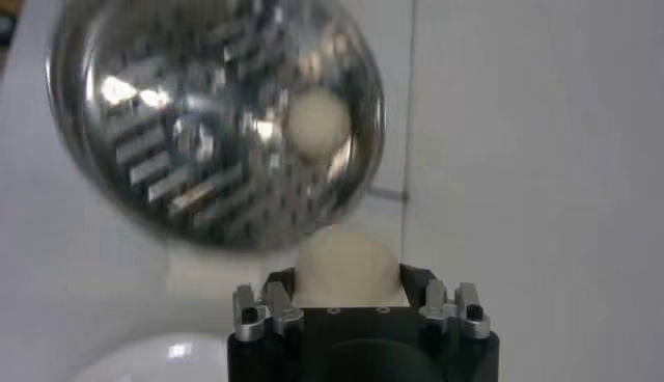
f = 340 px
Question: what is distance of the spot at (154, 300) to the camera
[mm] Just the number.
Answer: 445

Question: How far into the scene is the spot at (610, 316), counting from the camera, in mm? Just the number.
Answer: 804

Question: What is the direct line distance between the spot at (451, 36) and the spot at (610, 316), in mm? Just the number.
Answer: 749

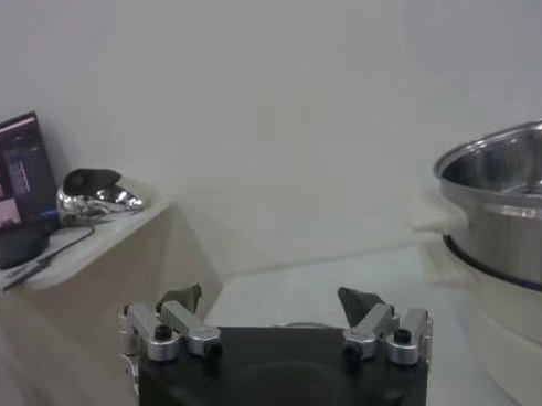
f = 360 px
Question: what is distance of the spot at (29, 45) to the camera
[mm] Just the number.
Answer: 769

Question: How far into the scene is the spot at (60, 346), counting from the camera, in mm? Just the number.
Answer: 982

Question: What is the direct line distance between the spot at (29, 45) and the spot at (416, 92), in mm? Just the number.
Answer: 807

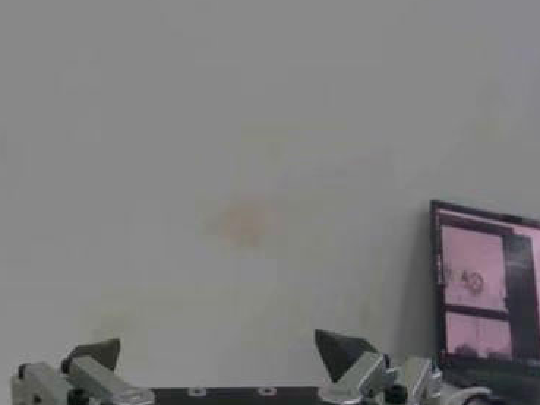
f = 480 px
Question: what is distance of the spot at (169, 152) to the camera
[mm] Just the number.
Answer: 667

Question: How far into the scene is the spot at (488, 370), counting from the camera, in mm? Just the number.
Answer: 700

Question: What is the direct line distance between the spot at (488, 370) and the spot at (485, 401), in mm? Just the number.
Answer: 146

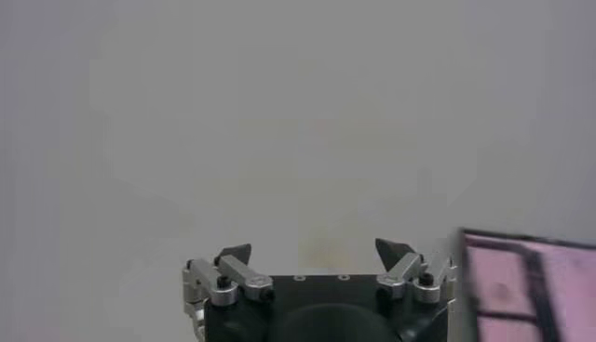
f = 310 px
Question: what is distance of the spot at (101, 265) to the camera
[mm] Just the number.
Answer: 577

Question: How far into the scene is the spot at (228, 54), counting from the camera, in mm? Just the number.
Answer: 677

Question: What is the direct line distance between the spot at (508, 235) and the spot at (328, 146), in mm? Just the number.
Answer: 425

